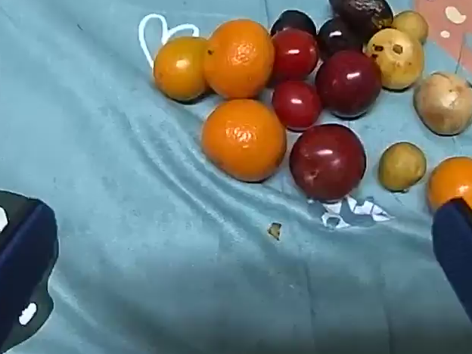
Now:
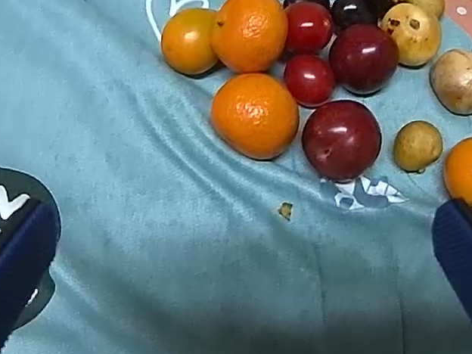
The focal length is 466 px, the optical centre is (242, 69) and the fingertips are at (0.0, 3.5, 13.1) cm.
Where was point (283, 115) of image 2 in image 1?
[271, 139]
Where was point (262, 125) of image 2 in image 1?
[250, 148]
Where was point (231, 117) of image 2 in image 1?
[222, 141]
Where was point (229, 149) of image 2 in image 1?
[220, 172]
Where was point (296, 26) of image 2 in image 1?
[283, 53]
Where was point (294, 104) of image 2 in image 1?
[282, 128]
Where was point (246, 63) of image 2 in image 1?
[235, 89]
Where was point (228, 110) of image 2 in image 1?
[218, 135]
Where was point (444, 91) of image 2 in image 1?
[428, 113]
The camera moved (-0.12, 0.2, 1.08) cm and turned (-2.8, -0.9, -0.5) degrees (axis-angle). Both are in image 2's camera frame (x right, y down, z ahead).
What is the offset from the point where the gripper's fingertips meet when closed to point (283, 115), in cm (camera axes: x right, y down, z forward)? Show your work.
In image 1: (271, 139)
Lens distortion: small
With the camera's turn undone = (271, 139) rotated by (2.8, 0.9, 0.5) degrees = (278, 116)
Parallax in x = 278 - 283 = -5 px, too small to triangulate
Depth ≈ 23.1 cm
Right of the camera = (x - centre x) * depth / focal length = (283 - 242) * 23.1 / 466 = 2.0 cm
Down from the camera = (y - centre y) * depth / focal length = (115 - 69) * 23.1 / 466 = 2.3 cm
From the fingertips = (right, down, depth) - fingertips = (2.0, 2.3, 23.1) - (0.0, 3.5, 13.1) = (2.0, -1.2, 10.0) cm
Is that point where the fingertips would close? no
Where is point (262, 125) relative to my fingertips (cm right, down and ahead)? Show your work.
In image 1: (250, 148)
Lens distortion: small
With the camera's turn undone = (250, 148) rotated by (2.8, 0.9, 0.5) degrees = (257, 125)
Parallax in x = 257 - 262 = -5 px, too small to triangulate
Depth ≈ 22.8 cm
Right of the camera = (x - centre x) * depth / focal length = (262 - 242) * 22.8 / 466 = 1.0 cm
Down from the camera = (y - centre y) * depth / focal length = (125 - 69) * 22.8 / 466 = 2.7 cm
From the fingertips = (right, down, depth) - fingertips = (1.0, 2.7, 22.8) - (0.0, 3.5, 13.1) = (1.0, -0.8, 9.7) cm
Is that point where the fingertips would close? no
